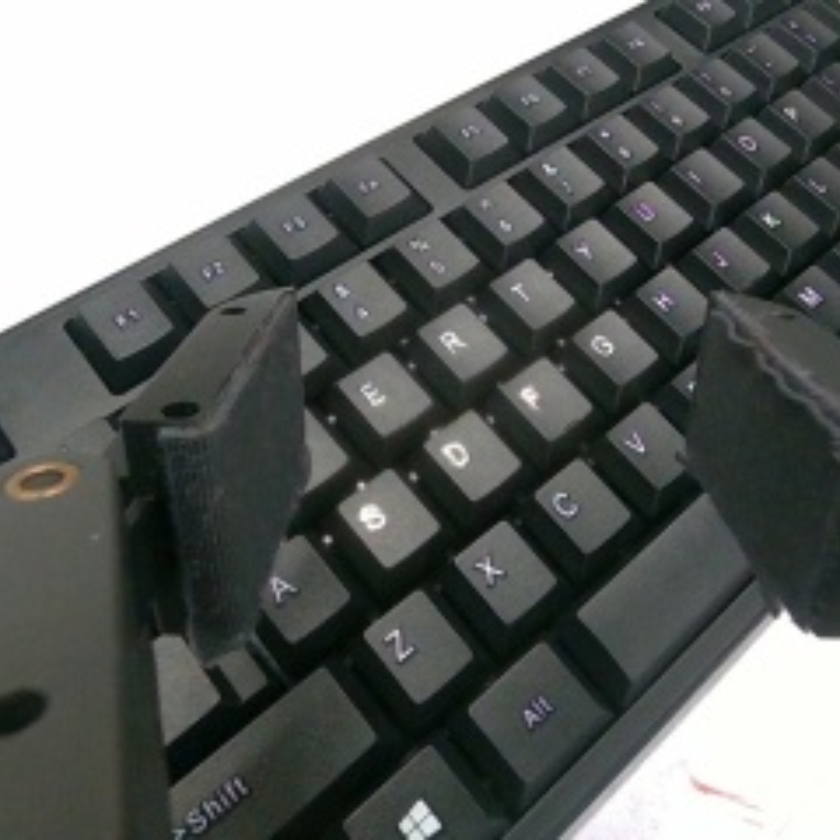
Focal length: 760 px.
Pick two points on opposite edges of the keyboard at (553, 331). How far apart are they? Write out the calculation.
Actual size ≈ 12.9 cm
Opposite edges: (437, 109), (724, 659)
Apparent size = √((724 - 437)² + (659 - 109)²) = 620 px
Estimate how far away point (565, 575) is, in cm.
13.1
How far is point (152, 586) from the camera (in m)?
0.077
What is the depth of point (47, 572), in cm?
6.3
